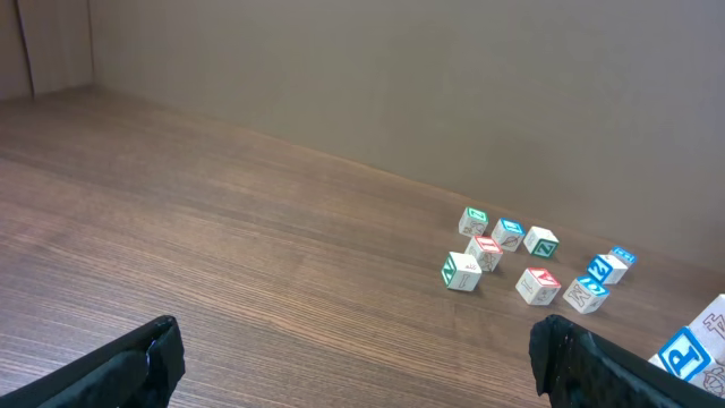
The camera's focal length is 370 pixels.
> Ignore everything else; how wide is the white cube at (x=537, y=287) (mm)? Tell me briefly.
The breadth of the white cube at (x=537, y=287) is about 43 mm.
